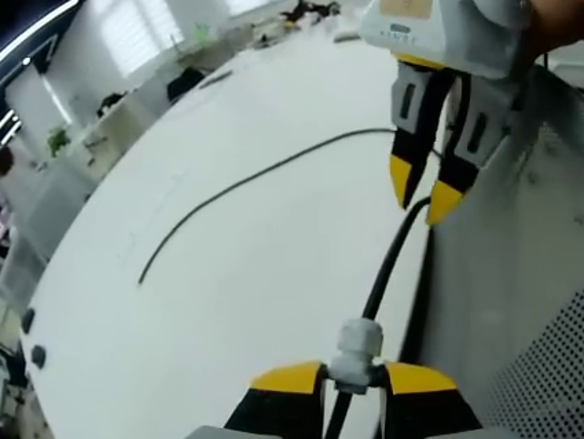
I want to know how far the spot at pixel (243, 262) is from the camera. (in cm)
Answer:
It's 42.0 centimetres away.
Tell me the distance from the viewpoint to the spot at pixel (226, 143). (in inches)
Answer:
I'd say 27.6 inches.
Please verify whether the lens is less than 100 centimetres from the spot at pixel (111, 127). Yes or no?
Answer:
no
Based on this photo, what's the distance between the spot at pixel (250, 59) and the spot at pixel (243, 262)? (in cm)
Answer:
I'd say 122.3 centimetres.
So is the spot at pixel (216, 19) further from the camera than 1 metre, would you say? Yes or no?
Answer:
yes
